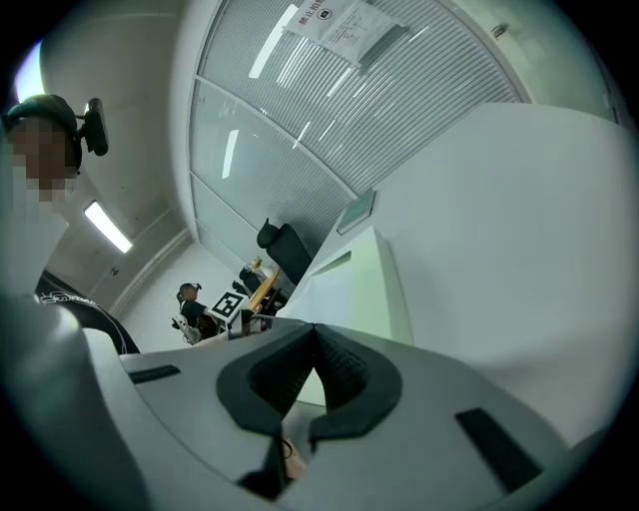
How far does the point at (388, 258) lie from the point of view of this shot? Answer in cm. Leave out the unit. 25.8
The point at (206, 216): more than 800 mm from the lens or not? Yes.
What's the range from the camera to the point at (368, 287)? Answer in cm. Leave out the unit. 19.2
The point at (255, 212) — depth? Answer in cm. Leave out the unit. 146.4
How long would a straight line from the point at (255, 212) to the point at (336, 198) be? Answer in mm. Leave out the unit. 912
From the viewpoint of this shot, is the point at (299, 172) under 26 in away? No.
